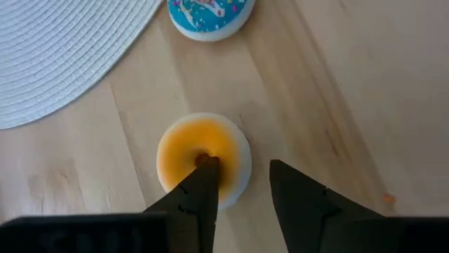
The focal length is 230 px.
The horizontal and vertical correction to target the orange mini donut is 2.1 centimeters to the left and 1.6 centimeters up.
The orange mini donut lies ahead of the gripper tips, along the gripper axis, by 0.6 centimeters.
